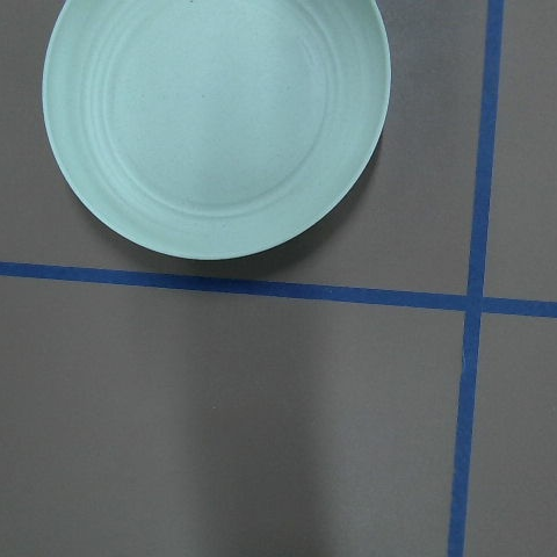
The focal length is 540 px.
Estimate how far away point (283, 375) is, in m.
0.369
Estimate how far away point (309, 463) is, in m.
0.366
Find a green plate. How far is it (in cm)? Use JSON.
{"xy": [212, 124], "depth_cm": 37.1}
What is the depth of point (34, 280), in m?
0.394
